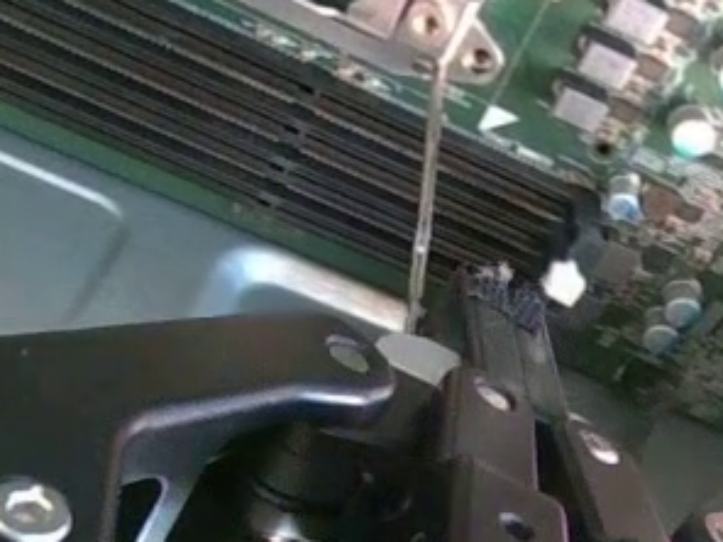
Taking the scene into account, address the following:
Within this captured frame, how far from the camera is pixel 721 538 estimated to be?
0.111 m

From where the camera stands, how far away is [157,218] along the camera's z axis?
230 mm

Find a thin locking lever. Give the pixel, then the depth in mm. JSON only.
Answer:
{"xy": [431, 177], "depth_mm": 211}

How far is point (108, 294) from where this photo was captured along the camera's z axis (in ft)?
0.679

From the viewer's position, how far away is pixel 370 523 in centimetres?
10.9

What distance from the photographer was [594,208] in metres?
0.206

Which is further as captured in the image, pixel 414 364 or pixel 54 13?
pixel 54 13

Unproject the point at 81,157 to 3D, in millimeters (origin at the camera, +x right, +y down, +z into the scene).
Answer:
(-64, -26, 230)

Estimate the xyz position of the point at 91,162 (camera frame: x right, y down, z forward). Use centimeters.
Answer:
(-6.2, -2.5, 23.1)

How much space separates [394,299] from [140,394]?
152mm

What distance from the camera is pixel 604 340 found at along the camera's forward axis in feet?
0.774

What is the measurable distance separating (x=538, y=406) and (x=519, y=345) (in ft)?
0.052

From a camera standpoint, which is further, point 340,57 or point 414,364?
point 340,57

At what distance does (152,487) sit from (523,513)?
37mm

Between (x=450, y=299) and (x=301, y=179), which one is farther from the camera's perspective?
(x=301, y=179)

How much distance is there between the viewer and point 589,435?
0.125 m

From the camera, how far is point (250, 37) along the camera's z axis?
8.07 inches

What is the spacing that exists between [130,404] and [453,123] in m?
0.134
